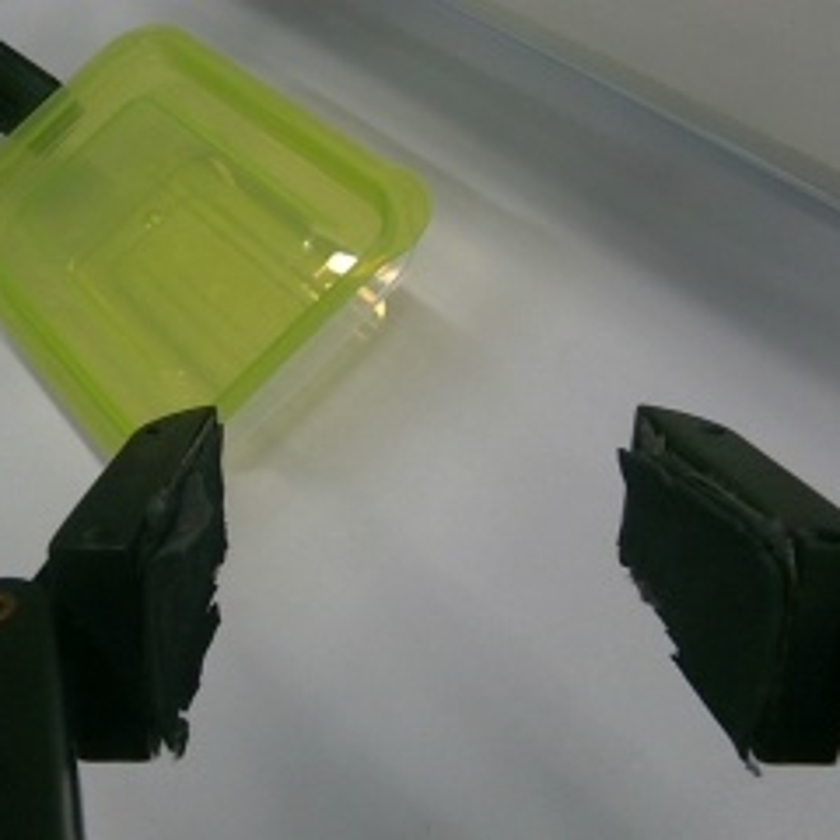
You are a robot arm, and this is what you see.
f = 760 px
Quick check: width of the green container? Give it in millimetres.
113

